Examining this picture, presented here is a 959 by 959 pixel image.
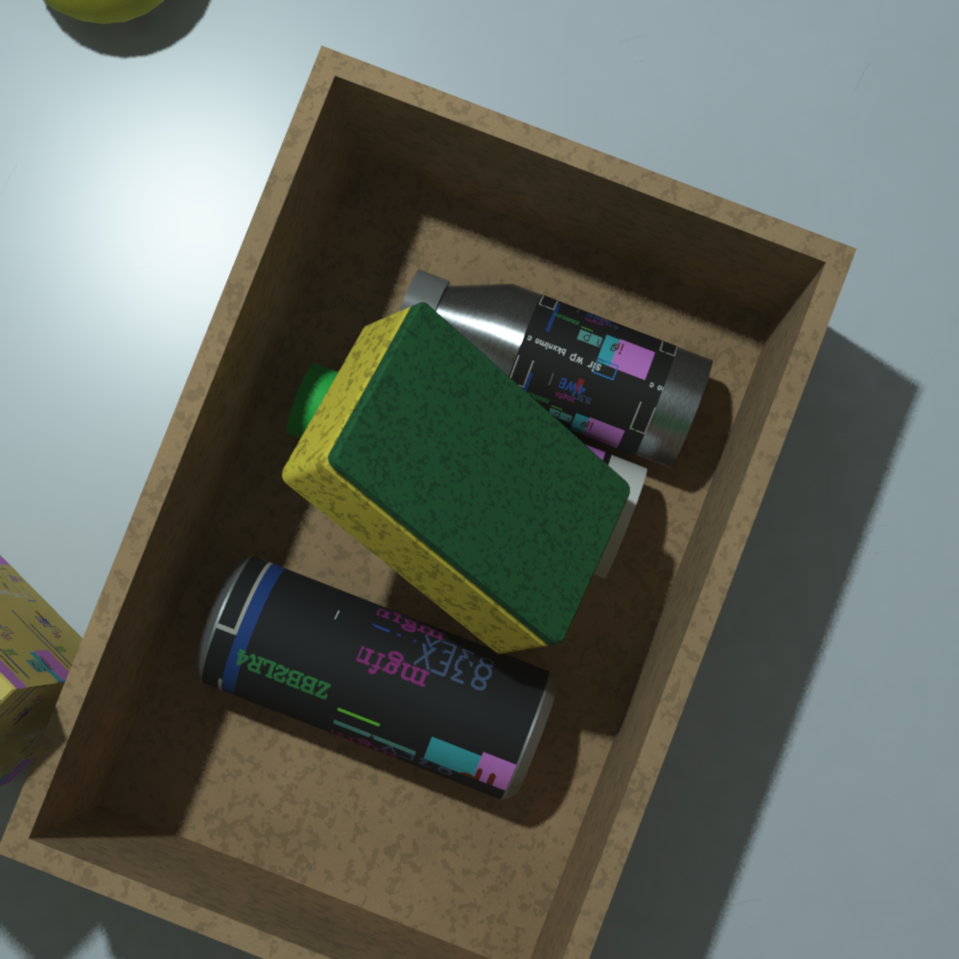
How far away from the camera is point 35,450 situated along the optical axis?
759 millimetres

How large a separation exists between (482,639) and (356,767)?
110mm

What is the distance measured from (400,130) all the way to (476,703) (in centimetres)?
21.6

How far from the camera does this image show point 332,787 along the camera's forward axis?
0.745 m

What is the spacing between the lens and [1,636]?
0.633 m

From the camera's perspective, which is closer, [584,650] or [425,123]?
[425,123]

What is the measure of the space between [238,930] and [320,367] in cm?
22.2

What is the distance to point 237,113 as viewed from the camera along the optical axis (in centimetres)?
76.9

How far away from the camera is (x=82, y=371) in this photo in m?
0.761

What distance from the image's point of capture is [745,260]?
683 mm

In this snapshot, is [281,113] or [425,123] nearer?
[425,123]

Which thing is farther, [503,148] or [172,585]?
[172,585]

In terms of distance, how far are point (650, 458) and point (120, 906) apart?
0.914 ft

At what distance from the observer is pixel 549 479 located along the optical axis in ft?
2.155

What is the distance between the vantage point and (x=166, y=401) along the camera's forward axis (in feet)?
2.494

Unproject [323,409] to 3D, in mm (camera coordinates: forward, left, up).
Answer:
(639, 54, 24)

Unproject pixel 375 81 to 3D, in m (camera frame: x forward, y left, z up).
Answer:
(0.648, 0.036, 0.139)
